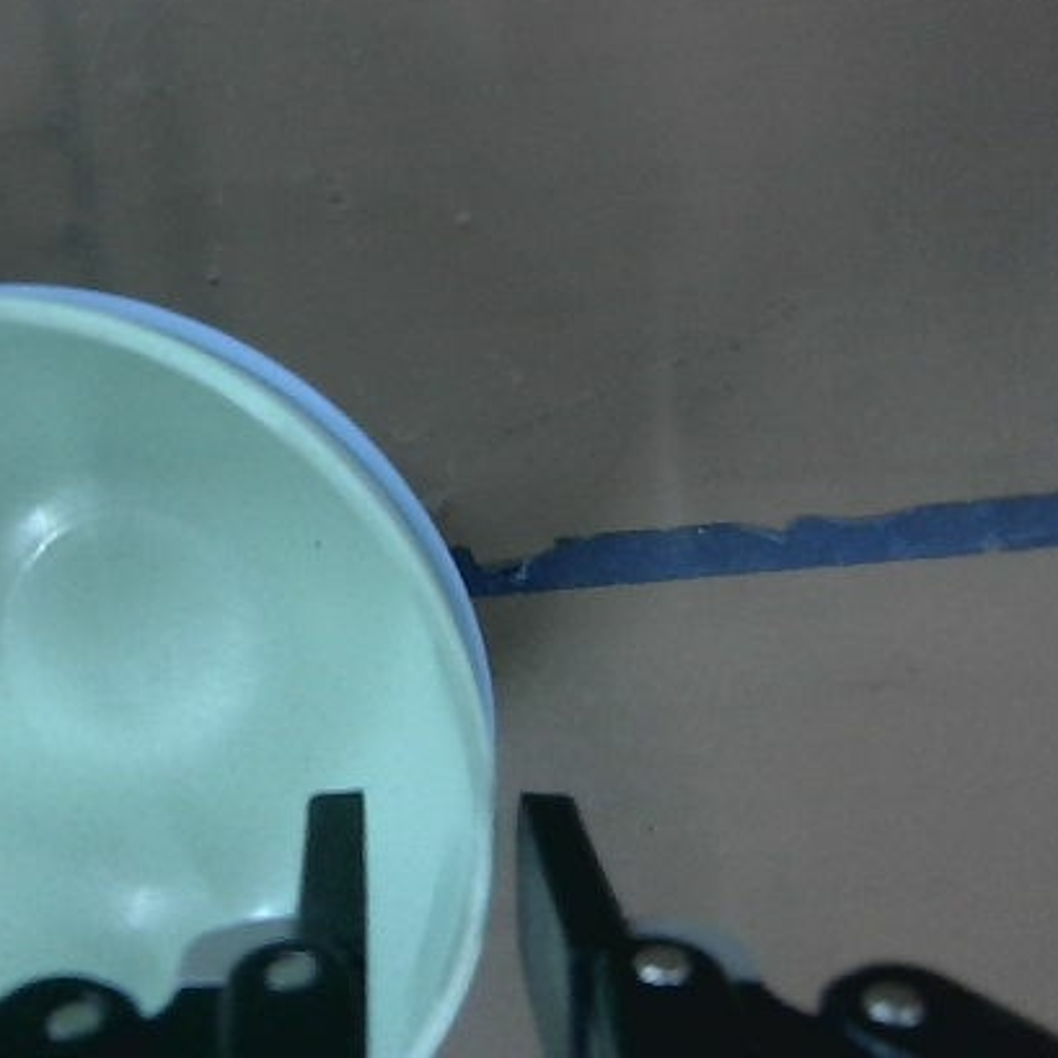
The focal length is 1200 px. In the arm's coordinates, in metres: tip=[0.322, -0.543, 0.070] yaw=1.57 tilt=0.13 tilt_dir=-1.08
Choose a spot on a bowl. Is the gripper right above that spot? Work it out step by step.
Bowl: pixel (3, 604)
Spot straight below the gripper: (452, 769)
Offset right in the picture ≈ -0.082 m
Offset up in the picture ≈ 0.021 m
Picture right, in the arm's axes = (cos(yaw), sin(yaw)) = (cos(1.57), sin(1.57)) = (0.001, 1.000)
Picture up, in the arm's axes = (-sin(yaw), cos(yaw)) = (-1.000, 0.001)
Move = offset right × picture right + offset up × picture up = -0.082 × (0.001, 1.000) + 0.021 × (-1.000, 0.001) = (-0.021, -0.082) m
New position = tip + move = (0.322, -0.543) + (-0.021, -0.082) = (0.301, -0.625) m
Length of the move = √((-0.021)² + (-0.082)²) = 0.085 m
Lined up (within 0.02 m)? 0.085 ≥ 0.02, so no
